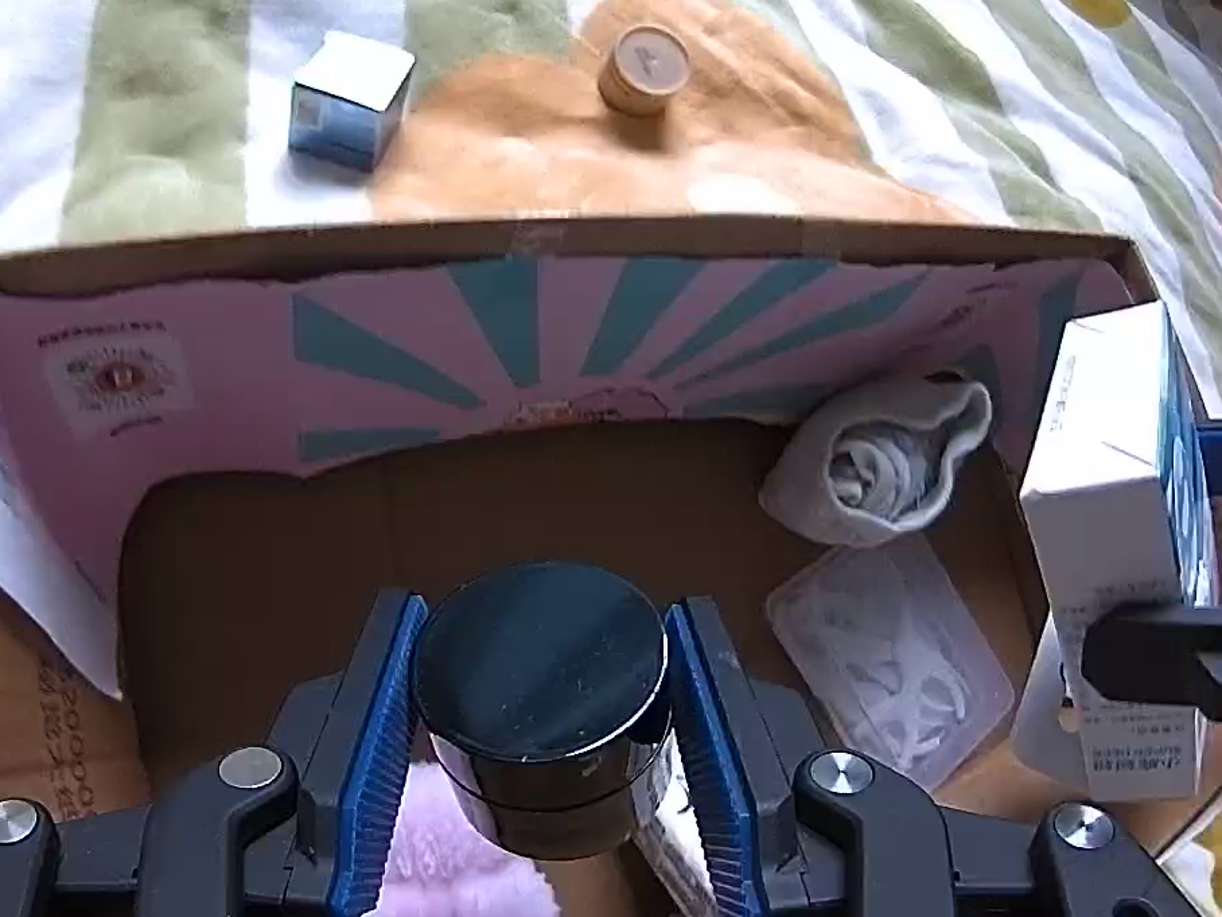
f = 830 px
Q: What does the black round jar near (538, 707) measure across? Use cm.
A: Probably around 3.2 cm.
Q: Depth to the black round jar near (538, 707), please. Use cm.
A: Depth: 10.2 cm.
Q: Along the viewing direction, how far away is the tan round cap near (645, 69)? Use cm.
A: 33.9 cm.
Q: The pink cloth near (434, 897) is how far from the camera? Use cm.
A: The depth is 15.8 cm.
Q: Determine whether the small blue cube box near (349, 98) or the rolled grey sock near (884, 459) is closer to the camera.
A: The nearer one is the rolled grey sock.
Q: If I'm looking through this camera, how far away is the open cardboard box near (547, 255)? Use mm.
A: 165 mm.
